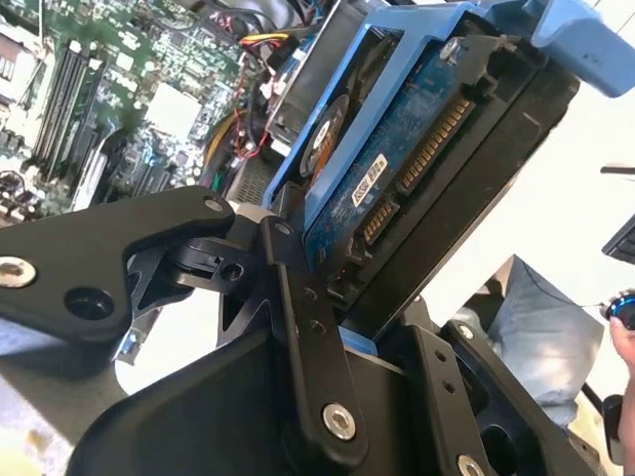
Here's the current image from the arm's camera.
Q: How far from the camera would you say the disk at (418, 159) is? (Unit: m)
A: 0.101 meters.
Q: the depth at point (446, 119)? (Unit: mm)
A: 96 millimeters.
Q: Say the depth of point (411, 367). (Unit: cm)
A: 9.6 centimeters.
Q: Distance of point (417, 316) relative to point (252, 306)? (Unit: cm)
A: 4.8 centimeters.
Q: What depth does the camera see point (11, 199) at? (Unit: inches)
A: 18.4 inches.
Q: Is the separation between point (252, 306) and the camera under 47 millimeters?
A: No.
